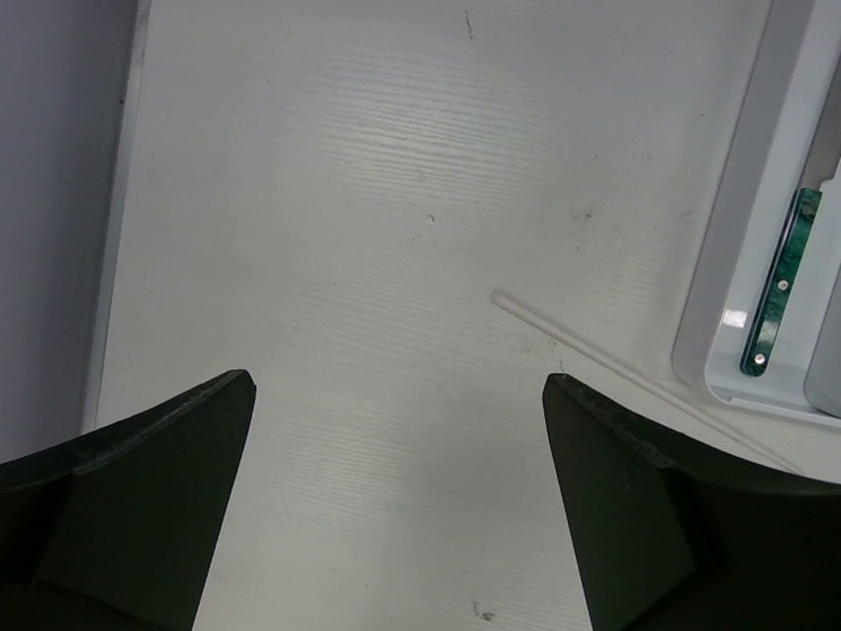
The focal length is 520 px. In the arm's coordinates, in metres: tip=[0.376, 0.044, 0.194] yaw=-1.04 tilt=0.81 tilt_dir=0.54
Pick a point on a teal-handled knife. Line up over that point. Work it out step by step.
Teal-handled knife: at (810, 193)
Spot straight below the gripper: (408, 329)
Offset right in the image: about 0.236 m
Offset up in the image: about 0.083 m
Image right, in the arm's axes = (cos(yaw), sin(yaw)) = (cos(-1.04), sin(-1.04)) = (0.506, -0.862)
Image up, in the arm's axes = (-sin(yaw), cos(yaw)) = (0.862, 0.506)
Move = offset right * image right + offset up * image up = 0.236 * (0.506, -0.862) + 0.083 * (0.862, 0.506) = (0.191, -0.161) m
New position = tip + move = (0.376, 0.044) + (0.191, -0.161) = (0.567, -0.117) m
Distance to move = sqrt(0.191^2 + (-0.161)^2) = 0.250 m
Lined up to begin with (within 0.02 m)? 0.250 >= 0.02, so no
